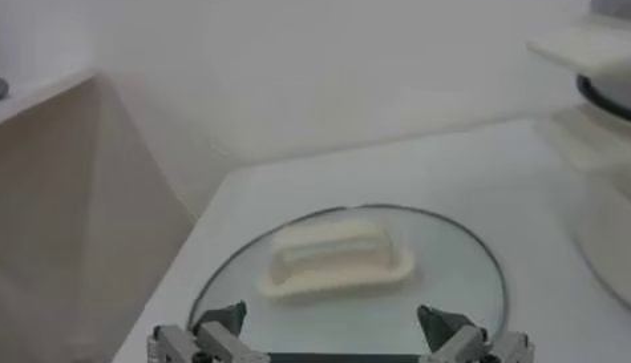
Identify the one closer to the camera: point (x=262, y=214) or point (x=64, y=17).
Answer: Point (x=262, y=214).
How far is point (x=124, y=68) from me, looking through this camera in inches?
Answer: 26.8 inches.
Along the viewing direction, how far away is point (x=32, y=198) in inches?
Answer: 31.6 inches.
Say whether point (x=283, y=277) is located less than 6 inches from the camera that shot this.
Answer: No.
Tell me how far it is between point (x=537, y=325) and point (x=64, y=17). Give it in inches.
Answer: 28.7 inches.
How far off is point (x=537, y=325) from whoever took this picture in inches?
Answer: 12.4 inches.
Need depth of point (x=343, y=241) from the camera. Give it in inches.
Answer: 13.6 inches.
